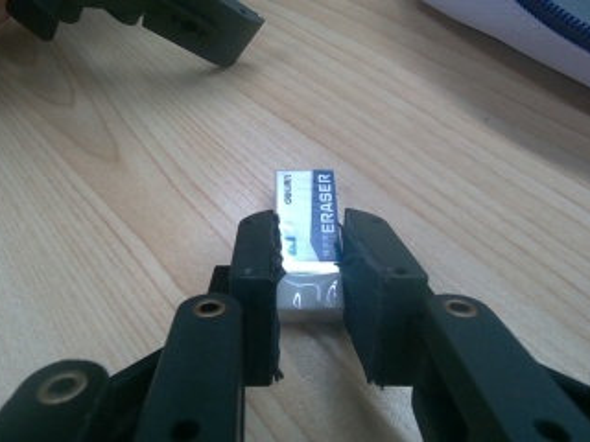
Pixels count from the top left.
[request] Estimate depth: the white eraser at (305, 209). Answer in cm. Return JSON.
[reply] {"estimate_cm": 9.5}
[request] What's the depth of the surface at (266, 197) in this frame in cm? Return JSON.
[reply] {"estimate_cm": 12.9}
[request] how far between the white eraser at (305, 209) and the surface at (72, 124)
Answer in cm. Return JSON.
[reply] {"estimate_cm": 11.0}
[request] Estimate how far from the lens the surface at (233, 140) is. Answer in cm. Return JSON.
[reply] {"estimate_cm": 14.2}
[request] Which is closest to the camera between the surface at (72, 124) and the surface at (386, 424)? Return JSON.
[reply] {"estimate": "surface at (386, 424)"}
[request] Q: distance between the surface at (386, 424) and the surface at (266, 197) in cm? Return JSON.
[reply] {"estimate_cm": 7.2}
